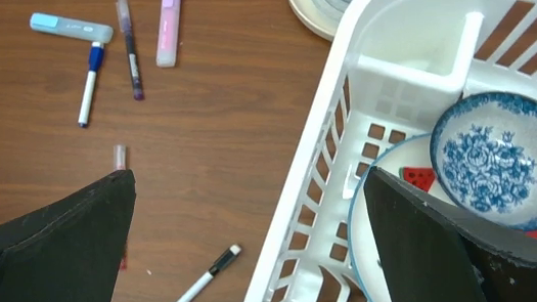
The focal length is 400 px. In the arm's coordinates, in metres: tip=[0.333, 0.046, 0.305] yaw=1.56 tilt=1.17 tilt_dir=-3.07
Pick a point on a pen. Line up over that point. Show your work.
Pen: at (229, 255)
Spot straight below the gripper: (284, 209)
Error right in the picture: about -0.074 m
Error up in the picture: about -0.032 m
Picture right, in the arm's axes = (cos(yaw), sin(yaw)) = (cos(1.56), sin(1.56)) = (0.011, 1.000)
Picture up, in the arm's axes = (-sin(yaw), cos(yaw)) = (-1.000, 0.011)
Move = error right * picture right + error up * picture up = -0.074 * (0.011, 1.000) + (-0.032) * (-1.000, 0.011) = (0.031, -0.074) m
Goal = tip + move = (0.333, 0.046) + (0.031, -0.074) = (0.364, -0.028) m
Distance to move = sqrt(0.031^2 + (-0.074)^2) = 0.080 m
Already lined up (within 0.02 m)? 0.080 >= 0.02, so no
